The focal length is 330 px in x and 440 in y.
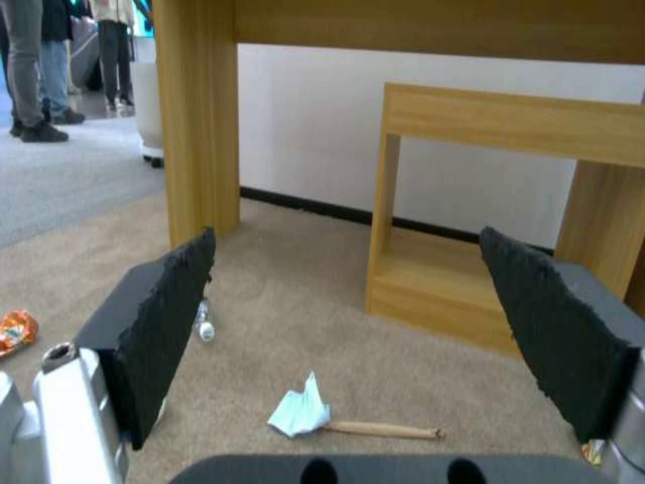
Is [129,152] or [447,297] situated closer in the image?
[447,297]

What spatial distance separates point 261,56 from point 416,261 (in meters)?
1.021

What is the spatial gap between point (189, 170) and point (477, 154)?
1.083 metres

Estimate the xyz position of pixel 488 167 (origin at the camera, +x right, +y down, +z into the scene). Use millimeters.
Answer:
(656, -229, 1276)

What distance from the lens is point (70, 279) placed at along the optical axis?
3.186 ft

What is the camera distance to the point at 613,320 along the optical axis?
0.076 meters

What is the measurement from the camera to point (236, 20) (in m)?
1.210

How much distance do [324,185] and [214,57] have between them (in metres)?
0.618

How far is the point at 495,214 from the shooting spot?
130.1cm

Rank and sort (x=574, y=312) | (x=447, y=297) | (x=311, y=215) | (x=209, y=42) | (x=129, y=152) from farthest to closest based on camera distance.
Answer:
(x=129, y=152) > (x=311, y=215) > (x=209, y=42) > (x=447, y=297) > (x=574, y=312)

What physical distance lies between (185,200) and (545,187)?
1.319 m

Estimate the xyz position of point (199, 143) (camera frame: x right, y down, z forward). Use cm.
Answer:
(-42.5, -26.2, 112.2)

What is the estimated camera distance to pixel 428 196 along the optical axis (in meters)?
1.374

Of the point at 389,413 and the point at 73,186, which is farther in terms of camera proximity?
the point at 73,186

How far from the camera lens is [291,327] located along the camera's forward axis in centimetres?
85.3

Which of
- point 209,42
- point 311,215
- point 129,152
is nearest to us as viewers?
point 209,42

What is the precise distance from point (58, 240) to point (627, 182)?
169.1 centimetres

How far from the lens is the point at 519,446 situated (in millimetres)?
610

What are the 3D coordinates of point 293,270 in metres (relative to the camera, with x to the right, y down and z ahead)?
(-0.099, 0.066, 1.102)

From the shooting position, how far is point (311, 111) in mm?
1470

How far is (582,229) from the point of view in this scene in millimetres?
874
